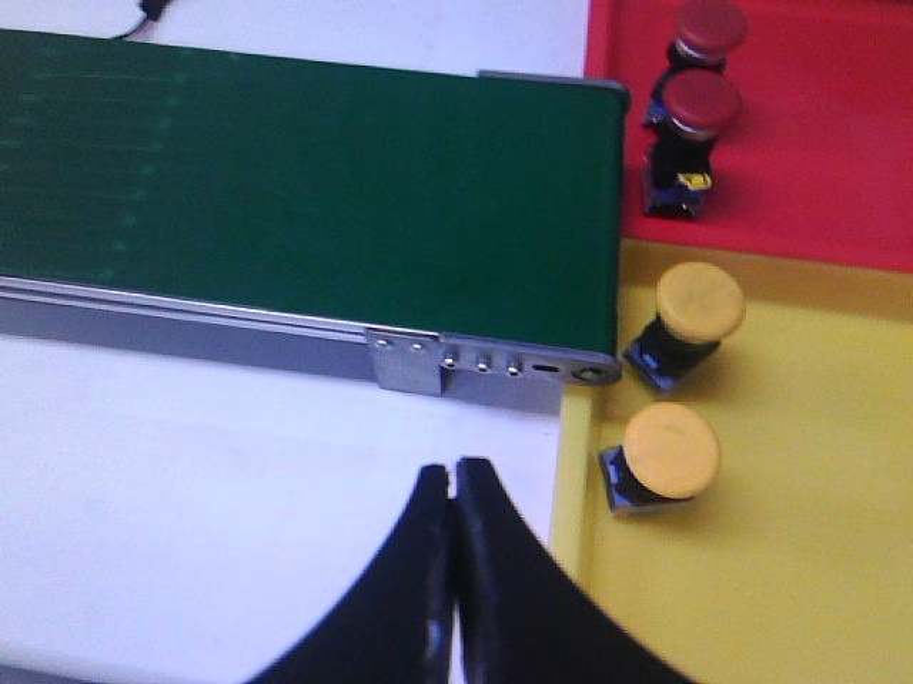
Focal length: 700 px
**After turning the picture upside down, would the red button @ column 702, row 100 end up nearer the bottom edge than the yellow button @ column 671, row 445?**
yes

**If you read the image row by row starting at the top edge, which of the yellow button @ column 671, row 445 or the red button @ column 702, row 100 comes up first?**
the red button

